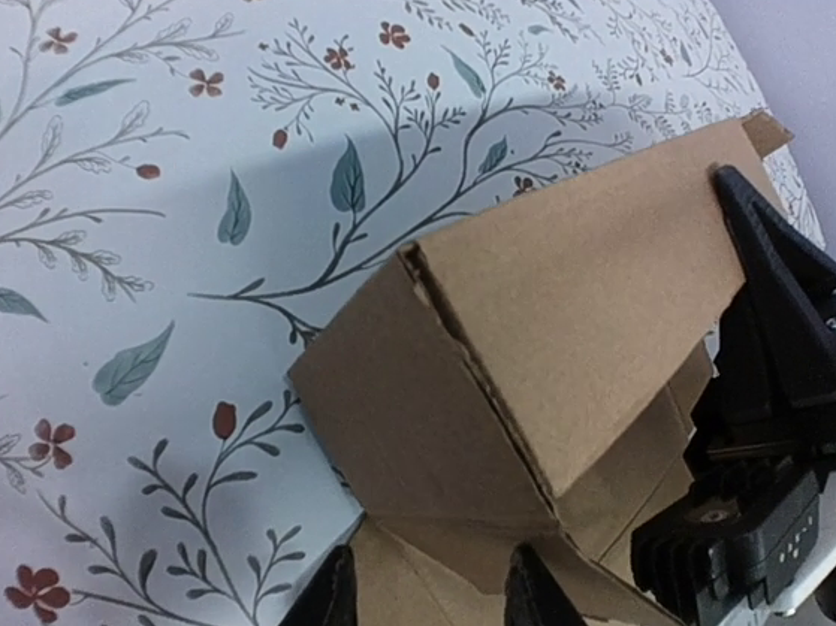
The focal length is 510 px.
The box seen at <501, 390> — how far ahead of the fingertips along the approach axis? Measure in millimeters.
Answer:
6 millimetres.
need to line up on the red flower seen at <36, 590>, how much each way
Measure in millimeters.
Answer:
Left by 115 millimetres, down by 30 millimetres.
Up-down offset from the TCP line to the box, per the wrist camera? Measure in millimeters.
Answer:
Up by 41 millimetres.
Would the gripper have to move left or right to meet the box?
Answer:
Right.
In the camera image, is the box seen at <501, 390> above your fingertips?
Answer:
Yes.
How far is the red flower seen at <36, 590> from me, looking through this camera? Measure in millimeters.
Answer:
101 millimetres.
